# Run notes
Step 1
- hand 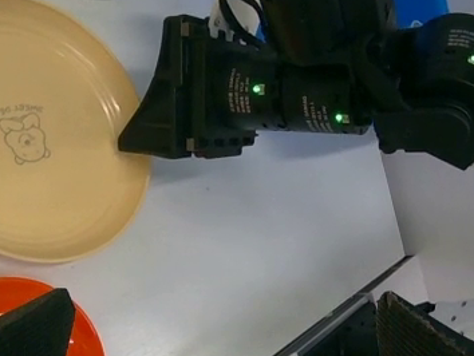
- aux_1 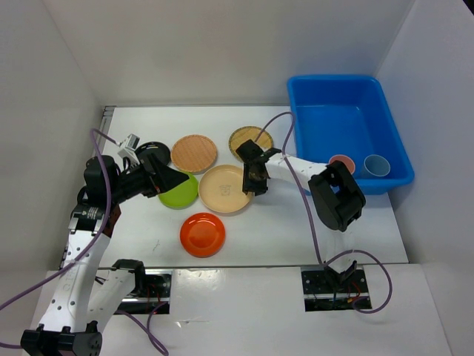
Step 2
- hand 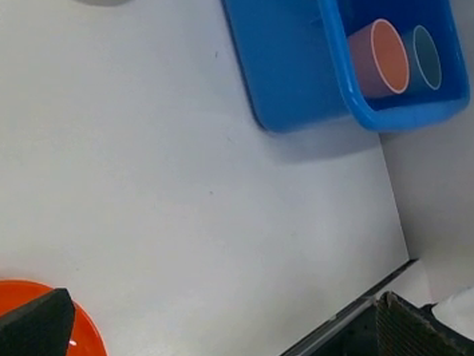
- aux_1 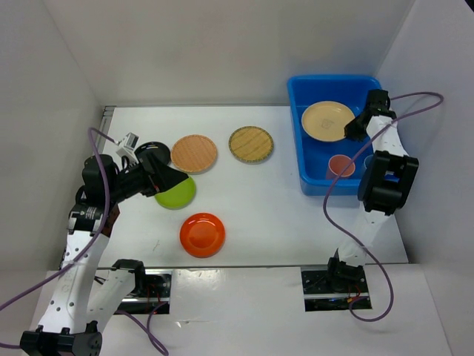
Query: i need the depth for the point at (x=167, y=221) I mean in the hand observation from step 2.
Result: around 49.3 cm
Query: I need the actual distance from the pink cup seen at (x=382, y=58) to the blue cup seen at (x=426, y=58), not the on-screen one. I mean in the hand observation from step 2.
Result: around 12.4 cm
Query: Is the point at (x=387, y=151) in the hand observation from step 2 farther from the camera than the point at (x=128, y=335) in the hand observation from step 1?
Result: yes
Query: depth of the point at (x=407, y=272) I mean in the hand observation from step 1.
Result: around 84.0 cm
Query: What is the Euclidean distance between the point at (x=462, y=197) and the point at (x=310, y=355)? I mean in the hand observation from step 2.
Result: around 39.0 cm
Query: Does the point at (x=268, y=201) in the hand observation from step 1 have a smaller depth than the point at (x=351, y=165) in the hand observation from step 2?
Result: yes
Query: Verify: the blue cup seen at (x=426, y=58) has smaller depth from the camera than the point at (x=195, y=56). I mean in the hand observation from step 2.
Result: no
